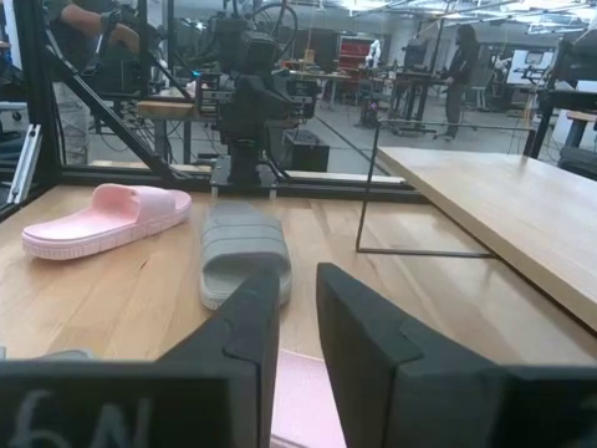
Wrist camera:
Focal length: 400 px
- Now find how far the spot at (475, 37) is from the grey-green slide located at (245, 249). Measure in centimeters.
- Approximately 511.8 cm.
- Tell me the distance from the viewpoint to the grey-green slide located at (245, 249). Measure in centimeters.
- Approximately 42.6 cm.
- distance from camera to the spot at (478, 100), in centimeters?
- Approximately 474.7 cm.
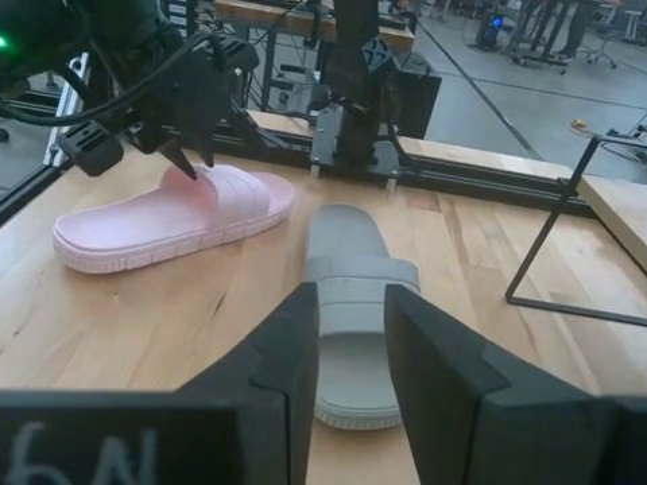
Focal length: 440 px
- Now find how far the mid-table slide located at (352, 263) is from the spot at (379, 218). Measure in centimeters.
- Approximately 19.6 cm.
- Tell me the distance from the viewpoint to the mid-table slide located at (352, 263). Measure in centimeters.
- Approximately 35.7 cm.
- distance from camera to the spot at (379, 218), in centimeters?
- Approximately 54.1 cm.
